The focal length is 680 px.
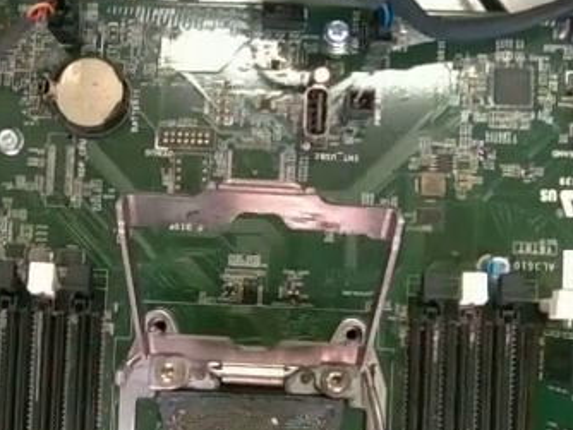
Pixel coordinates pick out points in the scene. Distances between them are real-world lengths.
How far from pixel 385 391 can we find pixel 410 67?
0.094m

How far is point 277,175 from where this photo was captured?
199 mm

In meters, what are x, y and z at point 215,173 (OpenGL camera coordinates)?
(-0.021, 0.012, -0.198)

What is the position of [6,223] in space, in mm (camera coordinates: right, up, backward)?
(-82, -3, -195)

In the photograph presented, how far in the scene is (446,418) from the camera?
18.9cm

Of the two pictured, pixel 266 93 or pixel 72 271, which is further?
pixel 266 93

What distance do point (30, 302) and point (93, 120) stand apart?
54mm

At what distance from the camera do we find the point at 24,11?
0.202 meters

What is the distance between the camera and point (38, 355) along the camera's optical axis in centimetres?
18.8

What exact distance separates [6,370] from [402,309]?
114mm

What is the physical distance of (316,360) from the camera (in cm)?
18.8

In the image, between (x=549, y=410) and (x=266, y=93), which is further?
(x=266, y=93)

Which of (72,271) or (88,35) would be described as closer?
(72,271)

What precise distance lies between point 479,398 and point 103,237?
0.381 ft

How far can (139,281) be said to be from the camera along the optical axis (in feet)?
0.628

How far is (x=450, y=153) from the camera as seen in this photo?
20.1cm

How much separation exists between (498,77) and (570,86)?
2.1 centimetres

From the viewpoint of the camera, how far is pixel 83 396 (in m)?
0.188

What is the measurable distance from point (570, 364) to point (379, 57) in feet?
0.327

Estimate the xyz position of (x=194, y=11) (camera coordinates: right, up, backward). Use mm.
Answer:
(-27, 60, -203)

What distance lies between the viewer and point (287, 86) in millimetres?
202
